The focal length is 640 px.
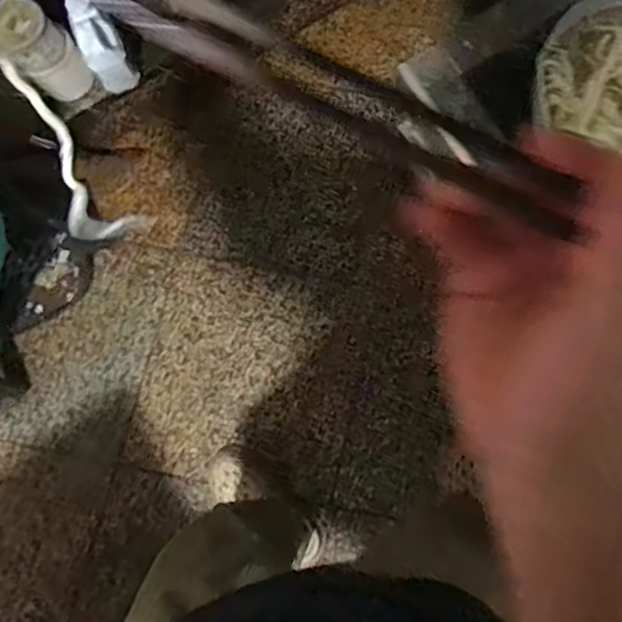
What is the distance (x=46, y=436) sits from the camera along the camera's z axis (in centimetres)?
147.9

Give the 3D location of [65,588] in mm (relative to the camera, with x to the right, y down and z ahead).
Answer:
(-485, 541, 1437)

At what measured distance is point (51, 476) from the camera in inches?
58.14

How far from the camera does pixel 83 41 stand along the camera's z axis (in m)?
1.164

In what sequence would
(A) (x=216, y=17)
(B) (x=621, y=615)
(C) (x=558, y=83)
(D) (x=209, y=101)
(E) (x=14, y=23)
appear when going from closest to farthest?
(B) (x=621, y=615)
(C) (x=558, y=83)
(E) (x=14, y=23)
(A) (x=216, y=17)
(D) (x=209, y=101)

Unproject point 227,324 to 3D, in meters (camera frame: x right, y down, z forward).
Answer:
(-0.179, 0.022, 1.452)

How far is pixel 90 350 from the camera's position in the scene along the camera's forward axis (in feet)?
4.856

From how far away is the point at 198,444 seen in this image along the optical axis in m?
1.444

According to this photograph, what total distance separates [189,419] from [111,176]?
21.96 inches

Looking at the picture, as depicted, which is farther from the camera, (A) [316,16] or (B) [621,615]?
(A) [316,16]

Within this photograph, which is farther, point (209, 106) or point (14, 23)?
point (209, 106)

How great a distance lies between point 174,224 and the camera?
57.93 inches

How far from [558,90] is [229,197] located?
0.979 meters

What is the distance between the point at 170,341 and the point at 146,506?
0.336 metres

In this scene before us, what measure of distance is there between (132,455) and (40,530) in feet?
0.777

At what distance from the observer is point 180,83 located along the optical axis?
1403 millimetres

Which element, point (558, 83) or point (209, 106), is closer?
point (558, 83)

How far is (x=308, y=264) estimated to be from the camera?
145.5cm

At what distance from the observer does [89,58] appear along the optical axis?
1196 millimetres

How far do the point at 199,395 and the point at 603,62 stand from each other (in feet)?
3.582

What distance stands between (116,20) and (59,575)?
1107 millimetres

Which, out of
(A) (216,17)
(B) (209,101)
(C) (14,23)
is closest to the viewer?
(C) (14,23)

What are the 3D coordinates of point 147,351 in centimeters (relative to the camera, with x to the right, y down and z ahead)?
(-35.1, 7.9, 146.5)
